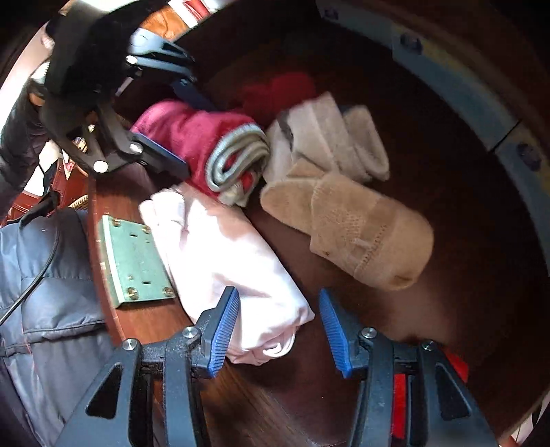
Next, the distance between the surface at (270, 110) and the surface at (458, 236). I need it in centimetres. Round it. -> Roughly 14 cm.
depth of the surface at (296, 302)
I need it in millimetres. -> Close to 111 mm.
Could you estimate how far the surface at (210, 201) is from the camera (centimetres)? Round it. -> 13 cm.
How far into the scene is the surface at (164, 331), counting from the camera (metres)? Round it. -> The camera is 0.10 m from the surface at (164, 331).
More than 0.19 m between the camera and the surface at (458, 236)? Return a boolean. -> false
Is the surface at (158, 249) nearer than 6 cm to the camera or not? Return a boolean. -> false
